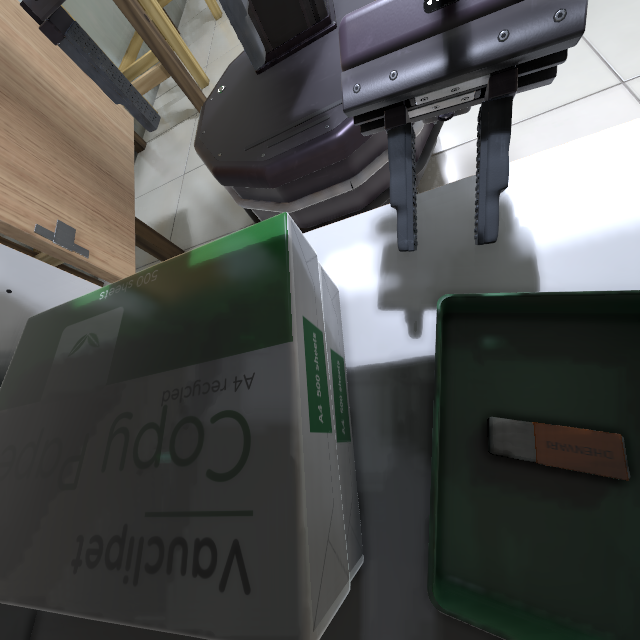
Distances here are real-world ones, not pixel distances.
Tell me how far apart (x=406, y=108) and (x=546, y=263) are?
0.489 feet

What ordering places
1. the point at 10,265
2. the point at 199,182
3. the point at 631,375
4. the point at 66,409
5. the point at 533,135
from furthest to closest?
the point at 199,182 → the point at 533,135 → the point at 10,265 → the point at 66,409 → the point at 631,375

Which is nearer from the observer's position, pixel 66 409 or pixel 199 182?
pixel 66 409

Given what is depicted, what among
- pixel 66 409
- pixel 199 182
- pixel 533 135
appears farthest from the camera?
pixel 199 182

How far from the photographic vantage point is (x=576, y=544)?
149 mm

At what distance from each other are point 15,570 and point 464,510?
0.891ft

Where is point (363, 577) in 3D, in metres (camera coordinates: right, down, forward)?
(0.028, 0.169, 0.182)

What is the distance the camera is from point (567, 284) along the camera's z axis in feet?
0.64

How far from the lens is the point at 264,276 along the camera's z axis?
17.0 centimetres

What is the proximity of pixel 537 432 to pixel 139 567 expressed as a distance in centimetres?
22.2

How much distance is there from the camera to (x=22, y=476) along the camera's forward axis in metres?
0.19

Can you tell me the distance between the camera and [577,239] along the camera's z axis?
8.01 inches

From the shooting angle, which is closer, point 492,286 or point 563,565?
point 563,565

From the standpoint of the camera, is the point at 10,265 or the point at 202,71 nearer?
the point at 10,265

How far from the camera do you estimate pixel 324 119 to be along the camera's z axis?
0.44 meters

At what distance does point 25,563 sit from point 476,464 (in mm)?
278

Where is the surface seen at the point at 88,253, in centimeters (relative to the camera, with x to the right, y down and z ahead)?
(-32.4, -9.3, 38.9)

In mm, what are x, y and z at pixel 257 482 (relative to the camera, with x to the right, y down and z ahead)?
(-28, 73, 126)

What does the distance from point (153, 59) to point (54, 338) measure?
5.301 ft

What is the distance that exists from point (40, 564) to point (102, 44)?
204.6 centimetres

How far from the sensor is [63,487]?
17.3 cm

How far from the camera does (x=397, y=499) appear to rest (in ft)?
0.62

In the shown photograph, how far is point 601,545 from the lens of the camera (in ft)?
0.48
